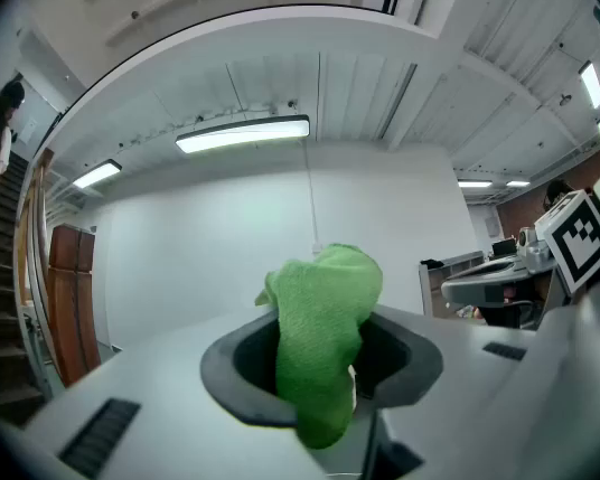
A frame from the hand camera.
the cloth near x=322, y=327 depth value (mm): 78
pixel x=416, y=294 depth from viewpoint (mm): 1326
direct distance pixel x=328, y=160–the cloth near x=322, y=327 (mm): 1782
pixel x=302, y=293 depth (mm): 85
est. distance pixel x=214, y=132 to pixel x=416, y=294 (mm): 2183
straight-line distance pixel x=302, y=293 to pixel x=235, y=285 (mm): 1549
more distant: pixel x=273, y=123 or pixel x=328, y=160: pixel x=328, y=160
